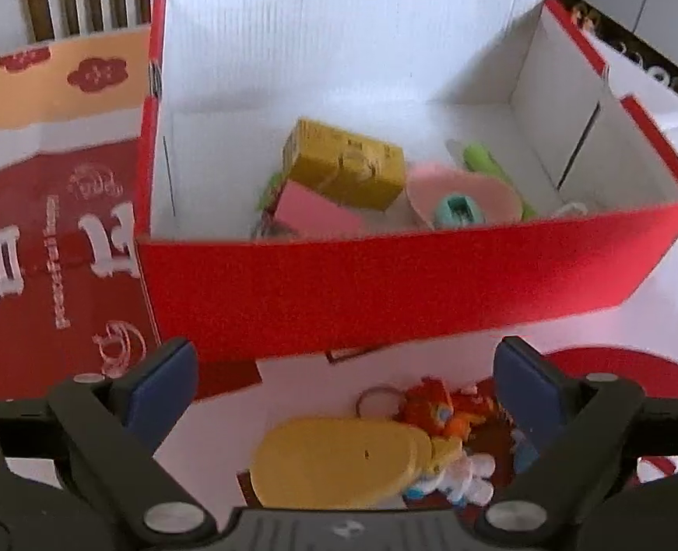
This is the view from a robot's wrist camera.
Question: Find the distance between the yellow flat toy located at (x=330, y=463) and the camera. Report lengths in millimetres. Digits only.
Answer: 239

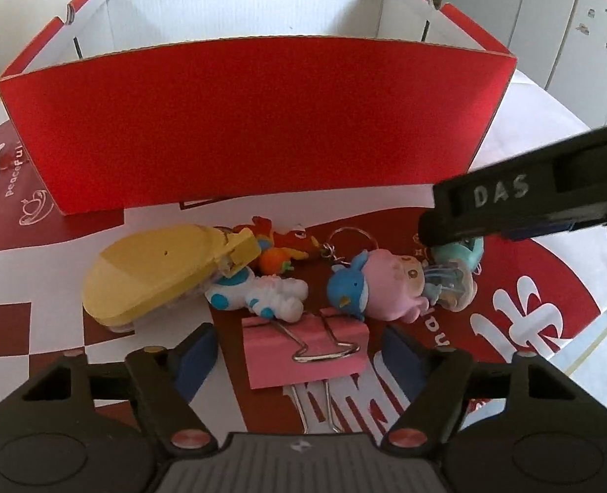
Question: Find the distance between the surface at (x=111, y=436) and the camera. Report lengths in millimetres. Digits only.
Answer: 55

